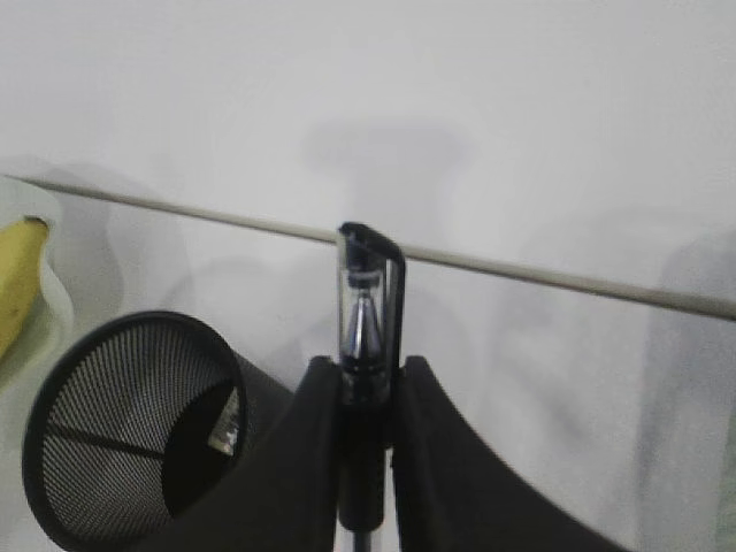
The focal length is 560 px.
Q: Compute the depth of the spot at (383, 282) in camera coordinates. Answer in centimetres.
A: 10.1 cm
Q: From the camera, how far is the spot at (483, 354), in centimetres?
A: 28.8 cm
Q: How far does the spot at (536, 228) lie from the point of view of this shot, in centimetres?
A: 31.2 cm
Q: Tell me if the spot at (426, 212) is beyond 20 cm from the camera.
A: Yep
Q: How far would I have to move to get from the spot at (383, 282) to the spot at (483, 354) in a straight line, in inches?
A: 7.9 in
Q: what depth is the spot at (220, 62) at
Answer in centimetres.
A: 40.8 cm
